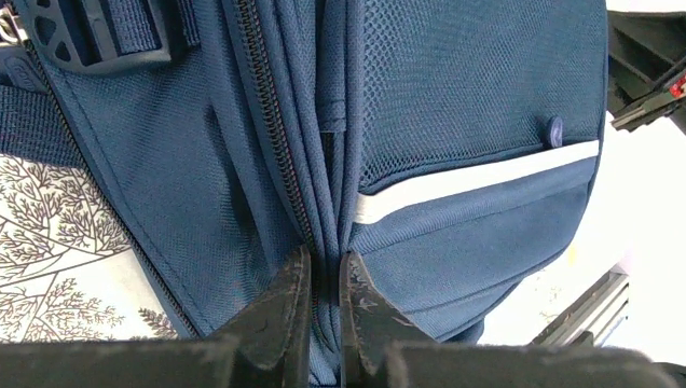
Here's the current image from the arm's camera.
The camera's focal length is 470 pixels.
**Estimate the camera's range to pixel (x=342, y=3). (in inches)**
5 in, roughly.

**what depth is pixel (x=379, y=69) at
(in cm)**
13 cm, roughly.

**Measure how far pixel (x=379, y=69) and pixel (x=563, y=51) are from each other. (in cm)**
Approximately 14 cm.

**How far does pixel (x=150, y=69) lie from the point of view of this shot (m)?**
0.14 m, roughly.

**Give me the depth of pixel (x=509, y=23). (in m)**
That's 0.19 m.

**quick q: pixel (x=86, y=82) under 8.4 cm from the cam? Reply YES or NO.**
NO

